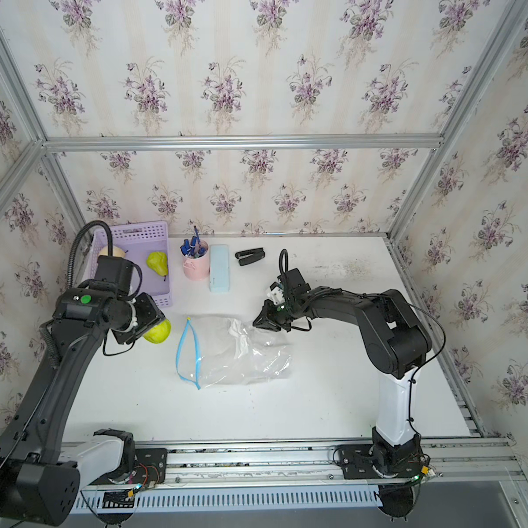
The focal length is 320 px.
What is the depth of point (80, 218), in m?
1.166
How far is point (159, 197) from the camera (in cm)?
114.2
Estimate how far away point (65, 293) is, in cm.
49.9
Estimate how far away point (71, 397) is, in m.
0.443
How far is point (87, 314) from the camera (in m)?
0.478
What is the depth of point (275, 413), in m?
0.827
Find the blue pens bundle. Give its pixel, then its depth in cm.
(194, 248), 107.6 cm
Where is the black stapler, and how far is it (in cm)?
(250, 255), 113.9 cm
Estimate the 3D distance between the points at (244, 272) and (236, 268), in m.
0.031
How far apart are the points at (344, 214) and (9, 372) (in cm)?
117.2
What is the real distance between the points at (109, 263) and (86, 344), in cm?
15.5
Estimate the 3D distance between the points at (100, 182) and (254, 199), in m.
0.535
